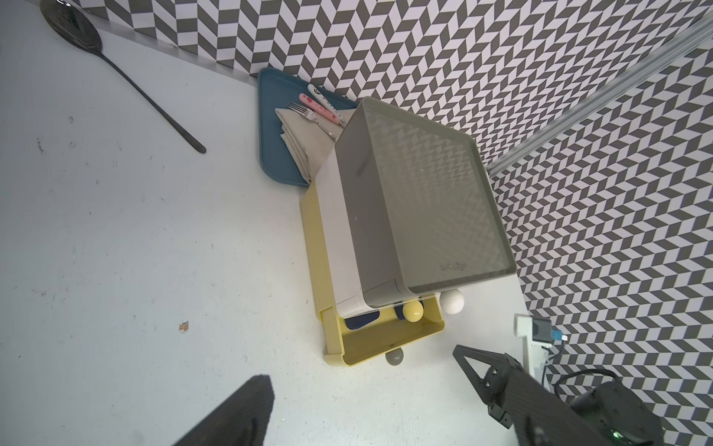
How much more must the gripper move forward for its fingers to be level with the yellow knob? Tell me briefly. About 207mm, forward only.
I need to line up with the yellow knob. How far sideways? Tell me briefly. Something like 55mm right.
